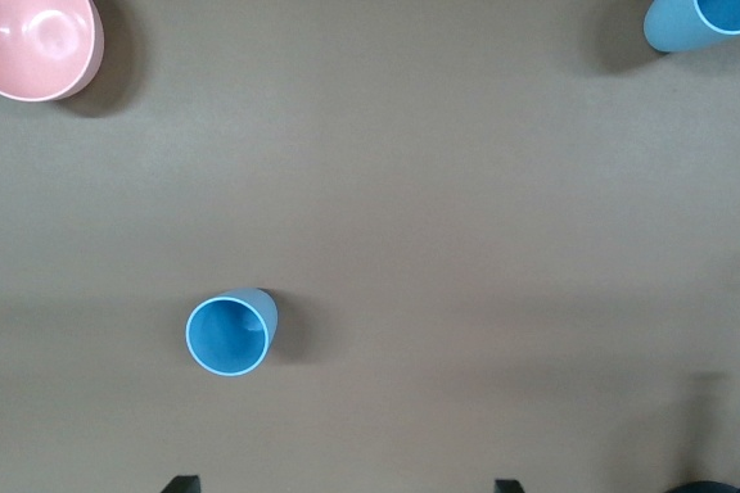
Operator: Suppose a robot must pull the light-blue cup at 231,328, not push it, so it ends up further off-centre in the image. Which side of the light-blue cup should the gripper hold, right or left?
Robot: Left.
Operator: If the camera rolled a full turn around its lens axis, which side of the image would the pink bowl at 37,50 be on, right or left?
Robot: Left.
